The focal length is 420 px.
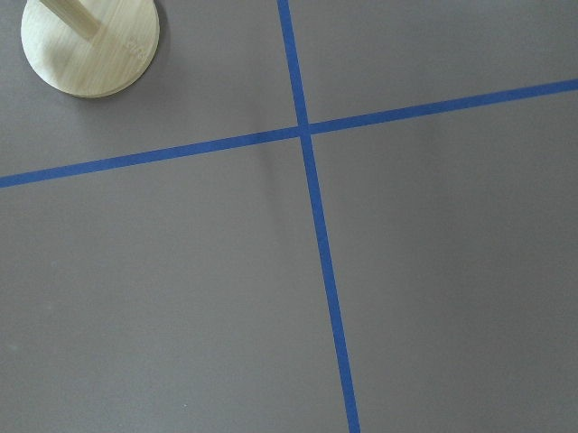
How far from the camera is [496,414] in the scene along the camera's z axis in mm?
381

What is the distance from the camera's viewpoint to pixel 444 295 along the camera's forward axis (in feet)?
1.26

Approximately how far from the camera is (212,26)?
39.4cm

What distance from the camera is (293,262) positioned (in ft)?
1.27

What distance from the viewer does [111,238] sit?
394 mm

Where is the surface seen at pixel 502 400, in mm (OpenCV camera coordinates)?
(194, 165, 381)

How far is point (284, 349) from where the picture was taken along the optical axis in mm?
387

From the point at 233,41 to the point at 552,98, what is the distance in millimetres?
298

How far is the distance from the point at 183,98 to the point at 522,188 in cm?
32.3

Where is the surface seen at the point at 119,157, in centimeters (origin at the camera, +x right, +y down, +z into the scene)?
(-15.9, -5.8, 39.5)

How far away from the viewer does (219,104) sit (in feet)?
1.29

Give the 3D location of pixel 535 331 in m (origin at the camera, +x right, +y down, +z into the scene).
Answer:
(0.223, 0.103, 0.381)

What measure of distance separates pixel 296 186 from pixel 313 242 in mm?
54

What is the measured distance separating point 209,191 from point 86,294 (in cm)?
15.1

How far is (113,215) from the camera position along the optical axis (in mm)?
394

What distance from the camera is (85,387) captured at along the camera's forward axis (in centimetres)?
39.3

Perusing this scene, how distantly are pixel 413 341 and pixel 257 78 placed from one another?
0.28 m

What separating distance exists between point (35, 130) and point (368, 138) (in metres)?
0.31
